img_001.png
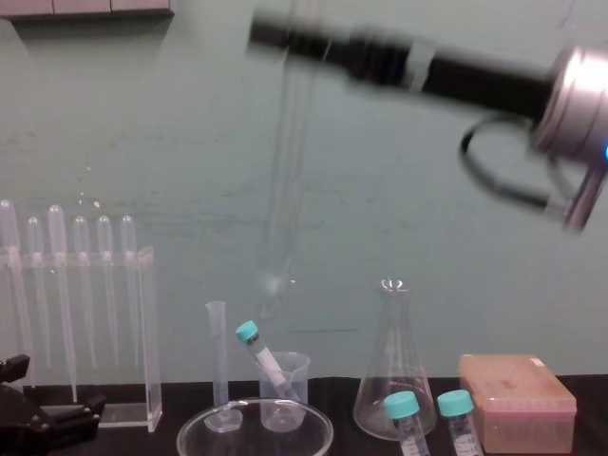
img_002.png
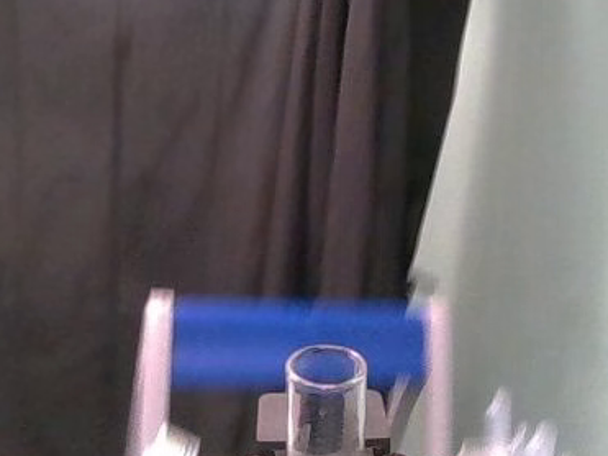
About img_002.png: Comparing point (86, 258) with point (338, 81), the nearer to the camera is point (338, 81).
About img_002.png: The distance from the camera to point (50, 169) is 1129 mm.
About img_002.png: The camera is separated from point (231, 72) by 1120 mm.
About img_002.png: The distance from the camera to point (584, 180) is 987 mm.
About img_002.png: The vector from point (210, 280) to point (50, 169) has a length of 349 mm.
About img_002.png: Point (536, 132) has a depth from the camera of 1085 mm.
